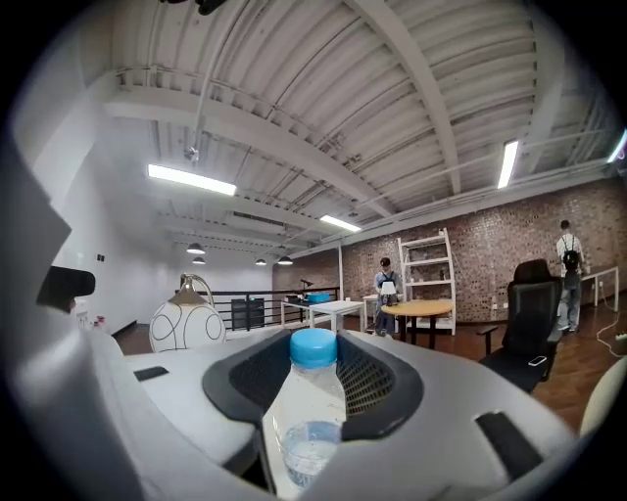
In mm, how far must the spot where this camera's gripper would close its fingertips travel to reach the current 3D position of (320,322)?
4416

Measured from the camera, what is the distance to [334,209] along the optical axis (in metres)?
3.770

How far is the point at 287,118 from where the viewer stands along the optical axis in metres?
1.383

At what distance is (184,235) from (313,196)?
5221 mm

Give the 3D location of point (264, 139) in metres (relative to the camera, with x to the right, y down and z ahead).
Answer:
(-0.556, -1.228, 1.312)

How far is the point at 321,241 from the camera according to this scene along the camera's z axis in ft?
17.120

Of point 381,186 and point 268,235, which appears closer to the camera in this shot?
point 381,186

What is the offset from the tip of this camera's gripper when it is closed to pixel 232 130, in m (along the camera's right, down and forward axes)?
(-0.846, -1.315, 1.030)

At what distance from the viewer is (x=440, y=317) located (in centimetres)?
254.9

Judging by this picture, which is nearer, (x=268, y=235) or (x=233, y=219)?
(x=233, y=219)

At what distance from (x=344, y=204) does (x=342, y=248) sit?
74.88 inches

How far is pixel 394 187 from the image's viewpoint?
9.046 feet

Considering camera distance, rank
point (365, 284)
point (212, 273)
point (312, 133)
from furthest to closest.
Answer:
point (212, 273), point (365, 284), point (312, 133)

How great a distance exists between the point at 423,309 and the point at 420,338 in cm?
122.9

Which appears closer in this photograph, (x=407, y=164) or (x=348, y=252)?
(x=407, y=164)

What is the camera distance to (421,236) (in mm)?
3167

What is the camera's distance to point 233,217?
122.53 inches

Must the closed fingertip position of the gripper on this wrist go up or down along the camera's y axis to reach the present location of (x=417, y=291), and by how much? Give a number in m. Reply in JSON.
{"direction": "down", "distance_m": 0.873}

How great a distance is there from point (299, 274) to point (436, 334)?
5469 millimetres

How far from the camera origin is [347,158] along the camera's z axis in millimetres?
2058

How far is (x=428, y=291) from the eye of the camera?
2891mm

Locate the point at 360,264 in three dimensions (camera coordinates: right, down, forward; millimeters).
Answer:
(1379, 367, 4452)

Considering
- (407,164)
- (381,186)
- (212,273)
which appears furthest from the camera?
(212,273)

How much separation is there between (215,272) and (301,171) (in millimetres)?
5380

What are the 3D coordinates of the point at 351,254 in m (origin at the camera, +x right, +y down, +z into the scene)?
(1.167, 0.066, 4.742)

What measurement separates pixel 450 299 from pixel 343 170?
3377 mm

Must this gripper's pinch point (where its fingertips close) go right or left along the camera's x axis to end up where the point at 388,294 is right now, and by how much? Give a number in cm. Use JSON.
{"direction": "right", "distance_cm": 111.0}
